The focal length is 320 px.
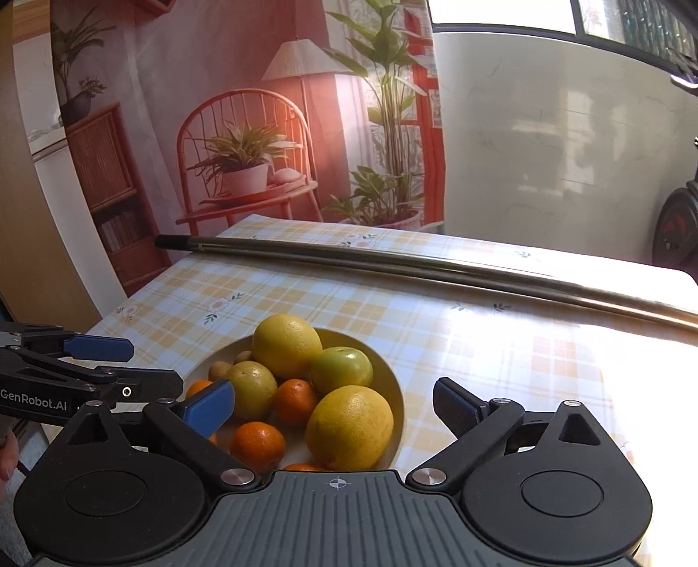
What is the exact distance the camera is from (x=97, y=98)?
0.608 meters

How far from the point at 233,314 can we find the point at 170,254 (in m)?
0.714

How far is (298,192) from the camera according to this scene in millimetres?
988

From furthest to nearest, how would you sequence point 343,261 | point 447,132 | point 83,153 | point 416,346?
point 447,132
point 83,153
point 343,261
point 416,346

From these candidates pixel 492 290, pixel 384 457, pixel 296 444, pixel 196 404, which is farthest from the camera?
pixel 492 290

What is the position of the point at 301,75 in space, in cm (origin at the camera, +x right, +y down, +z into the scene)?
(-9.8, -67.7, 78.7)

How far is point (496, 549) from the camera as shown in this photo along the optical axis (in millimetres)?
35

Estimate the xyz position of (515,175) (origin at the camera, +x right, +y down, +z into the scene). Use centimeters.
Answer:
(75.1, -53.6, 112.3)

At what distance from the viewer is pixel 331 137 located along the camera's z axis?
928 mm

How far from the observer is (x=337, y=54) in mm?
778

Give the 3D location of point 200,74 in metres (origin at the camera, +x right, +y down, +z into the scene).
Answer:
(-0.380, -0.655, 0.697)

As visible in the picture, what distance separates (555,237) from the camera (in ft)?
3.873

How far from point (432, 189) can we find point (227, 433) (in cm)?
112.0

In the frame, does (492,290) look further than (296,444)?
Yes

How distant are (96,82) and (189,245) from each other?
26.62 inches

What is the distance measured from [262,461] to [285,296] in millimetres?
238

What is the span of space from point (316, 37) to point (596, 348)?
1018mm

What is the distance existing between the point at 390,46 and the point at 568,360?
1046 millimetres

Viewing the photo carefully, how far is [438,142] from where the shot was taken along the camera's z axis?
3.373ft

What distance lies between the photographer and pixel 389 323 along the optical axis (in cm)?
33.4

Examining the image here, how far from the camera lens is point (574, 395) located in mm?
215

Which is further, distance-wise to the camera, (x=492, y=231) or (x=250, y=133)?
(x=492, y=231)

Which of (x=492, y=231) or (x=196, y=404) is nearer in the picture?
(x=196, y=404)
